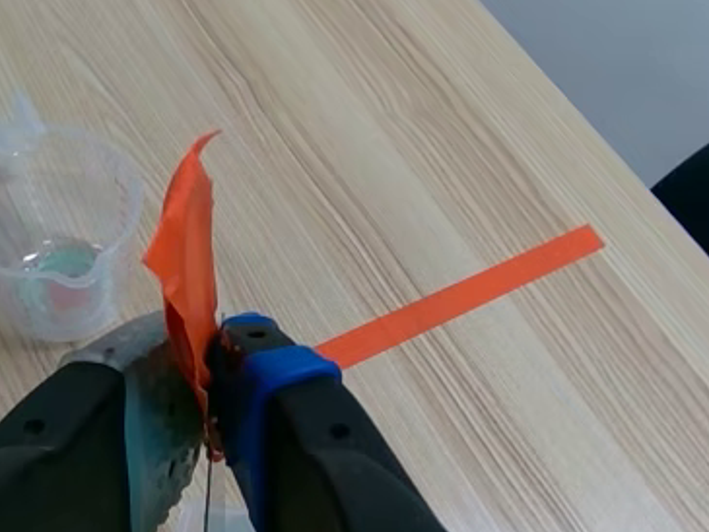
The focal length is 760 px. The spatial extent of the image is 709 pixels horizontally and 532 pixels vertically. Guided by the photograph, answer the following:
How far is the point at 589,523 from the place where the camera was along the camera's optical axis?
42.0 centimetres

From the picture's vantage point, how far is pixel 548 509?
41.9 cm

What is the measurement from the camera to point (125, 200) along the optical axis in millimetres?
386

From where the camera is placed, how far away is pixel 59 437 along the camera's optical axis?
0.08 m

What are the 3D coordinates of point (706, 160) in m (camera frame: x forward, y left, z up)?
(0.571, -0.249, 0.074)

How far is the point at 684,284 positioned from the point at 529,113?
6.46 inches

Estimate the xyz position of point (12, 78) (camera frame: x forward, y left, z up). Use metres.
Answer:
(0.500, 0.229, 0.126)

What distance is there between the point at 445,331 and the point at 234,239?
0.463ft

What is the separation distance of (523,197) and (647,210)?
9.1cm

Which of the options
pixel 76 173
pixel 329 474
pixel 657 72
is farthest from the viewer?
pixel 657 72

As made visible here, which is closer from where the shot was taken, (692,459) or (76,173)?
(76,173)

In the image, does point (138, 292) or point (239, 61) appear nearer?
point (138, 292)

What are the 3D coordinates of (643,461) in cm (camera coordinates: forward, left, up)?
(44.8, -16.7, -11.4)

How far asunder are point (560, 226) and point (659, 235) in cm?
7.2

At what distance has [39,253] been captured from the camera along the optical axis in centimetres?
43.4

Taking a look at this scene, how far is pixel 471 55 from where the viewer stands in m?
0.60

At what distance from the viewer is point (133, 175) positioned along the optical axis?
377 mm

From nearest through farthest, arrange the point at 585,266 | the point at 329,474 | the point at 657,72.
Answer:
the point at 329,474, the point at 585,266, the point at 657,72

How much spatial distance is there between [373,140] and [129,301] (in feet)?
0.68

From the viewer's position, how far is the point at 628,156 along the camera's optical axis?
1211 mm

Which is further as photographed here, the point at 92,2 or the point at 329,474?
the point at 92,2

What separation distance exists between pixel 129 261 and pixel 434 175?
21.7 cm

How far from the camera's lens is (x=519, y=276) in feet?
1.64
